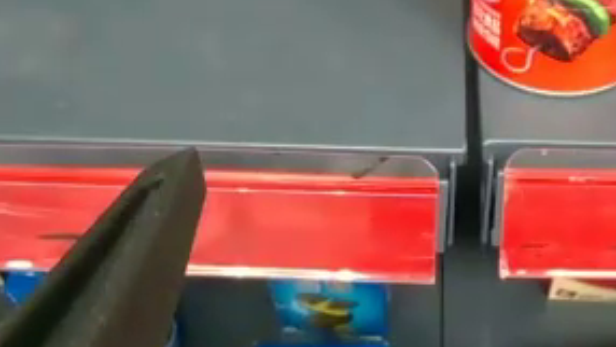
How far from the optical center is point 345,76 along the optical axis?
257 mm

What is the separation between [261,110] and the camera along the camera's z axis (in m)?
0.251

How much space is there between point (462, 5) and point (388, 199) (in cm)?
9.5

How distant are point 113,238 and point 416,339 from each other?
1.538ft

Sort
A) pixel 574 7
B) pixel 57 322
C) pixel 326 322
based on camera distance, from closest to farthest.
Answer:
pixel 57 322 < pixel 574 7 < pixel 326 322

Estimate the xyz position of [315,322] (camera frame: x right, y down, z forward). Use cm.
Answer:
(0.6, 10.5, 49.9)

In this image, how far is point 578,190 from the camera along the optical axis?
8.49 inches

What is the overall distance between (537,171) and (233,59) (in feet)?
0.393

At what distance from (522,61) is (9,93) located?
0.598ft

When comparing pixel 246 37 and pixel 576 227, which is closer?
pixel 576 227

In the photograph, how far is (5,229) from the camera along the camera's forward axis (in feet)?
0.859

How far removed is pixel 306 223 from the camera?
238mm

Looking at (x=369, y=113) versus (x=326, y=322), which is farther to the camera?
(x=326, y=322)

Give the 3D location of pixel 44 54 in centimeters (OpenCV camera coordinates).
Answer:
(-9.7, -4.4, 28.5)

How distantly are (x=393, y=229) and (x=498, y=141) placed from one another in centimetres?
4.6

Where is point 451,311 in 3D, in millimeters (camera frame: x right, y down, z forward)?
(115, 111, 552)

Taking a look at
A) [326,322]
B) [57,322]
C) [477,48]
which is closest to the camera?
[57,322]

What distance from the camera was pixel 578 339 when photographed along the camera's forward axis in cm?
51.7

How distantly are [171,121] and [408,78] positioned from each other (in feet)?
0.274

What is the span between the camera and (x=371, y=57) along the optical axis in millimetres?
262

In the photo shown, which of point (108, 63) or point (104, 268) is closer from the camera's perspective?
point (104, 268)

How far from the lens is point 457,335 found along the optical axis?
53.9 cm

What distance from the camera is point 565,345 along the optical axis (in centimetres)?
51.6
